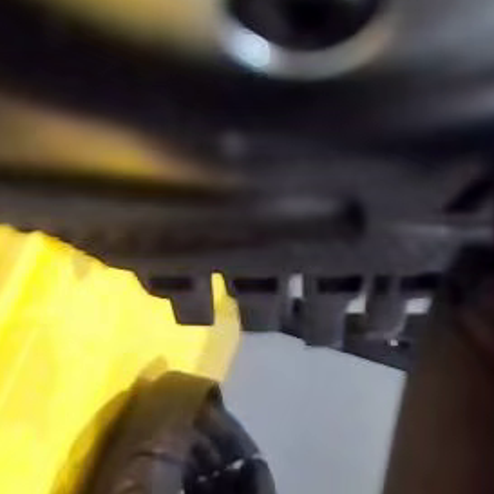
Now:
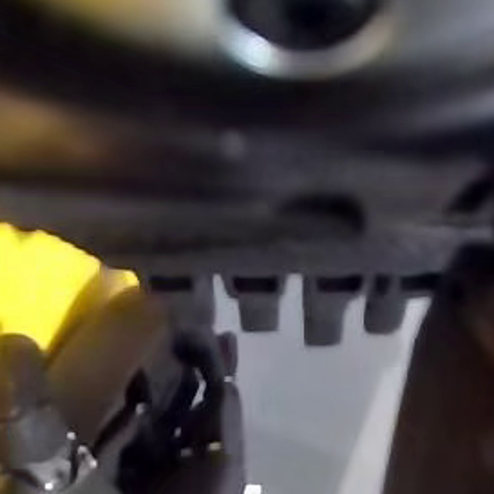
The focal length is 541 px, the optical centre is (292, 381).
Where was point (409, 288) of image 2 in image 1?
on the gripper
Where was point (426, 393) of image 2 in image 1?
on the gripper
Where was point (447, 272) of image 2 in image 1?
on the gripper
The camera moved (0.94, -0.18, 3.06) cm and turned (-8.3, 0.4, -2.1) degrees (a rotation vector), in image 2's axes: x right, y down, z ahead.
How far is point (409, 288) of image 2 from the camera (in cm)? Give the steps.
Match in image 1: it moves with the camera, so can't triangulate
Depth ≈ 8.4 cm
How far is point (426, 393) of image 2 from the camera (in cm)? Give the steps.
Match in image 1: it moves with the camera, so can't triangulate
Depth ≈ 5.9 cm
